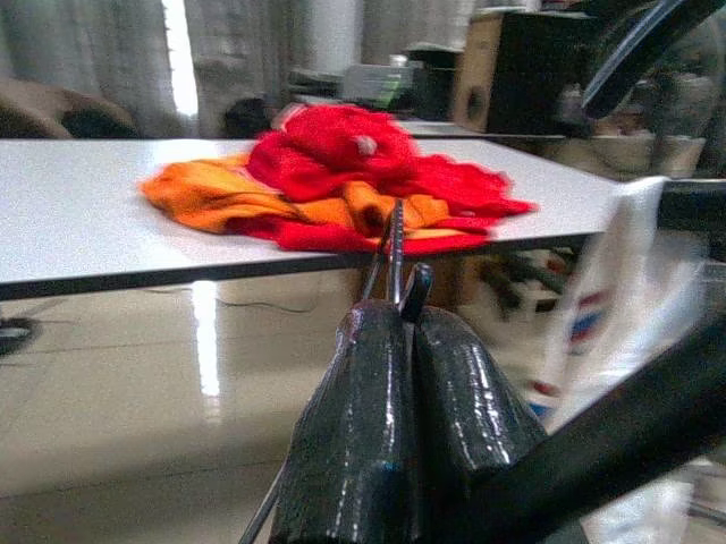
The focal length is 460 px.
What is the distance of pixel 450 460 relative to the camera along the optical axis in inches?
2.43

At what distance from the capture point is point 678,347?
62 mm

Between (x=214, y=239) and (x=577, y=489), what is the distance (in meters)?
0.495

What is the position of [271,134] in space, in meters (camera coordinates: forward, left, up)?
(0.620, 0.130, 0.184)

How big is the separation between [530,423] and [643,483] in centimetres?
1.5

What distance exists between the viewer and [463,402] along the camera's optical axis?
0.214ft

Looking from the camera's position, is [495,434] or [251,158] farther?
[251,158]

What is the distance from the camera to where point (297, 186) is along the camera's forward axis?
523 millimetres

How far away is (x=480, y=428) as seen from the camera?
0.206ft

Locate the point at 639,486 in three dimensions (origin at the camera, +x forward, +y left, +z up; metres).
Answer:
(0.060, -0.036, -0.028)

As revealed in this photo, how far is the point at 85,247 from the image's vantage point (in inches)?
18.65

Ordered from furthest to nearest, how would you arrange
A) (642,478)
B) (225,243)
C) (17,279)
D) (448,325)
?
(225,243), (17,279), (448,325), (642,478)

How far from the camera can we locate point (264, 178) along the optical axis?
0.583 meters

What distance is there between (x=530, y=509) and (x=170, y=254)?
464 millimetres

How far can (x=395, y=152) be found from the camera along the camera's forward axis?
55.8cm

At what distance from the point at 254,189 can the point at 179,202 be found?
0.089 meters

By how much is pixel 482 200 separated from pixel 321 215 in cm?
24.4

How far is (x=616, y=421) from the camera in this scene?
62 millimetres

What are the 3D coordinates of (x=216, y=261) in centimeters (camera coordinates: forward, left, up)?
(45.6, 15.0, 1.0)

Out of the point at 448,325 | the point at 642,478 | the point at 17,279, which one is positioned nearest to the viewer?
the point at 642,478

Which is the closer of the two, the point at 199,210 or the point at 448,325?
the point at 448,325

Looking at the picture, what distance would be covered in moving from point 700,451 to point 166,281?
0.443m

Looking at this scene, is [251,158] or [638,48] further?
[251,158]
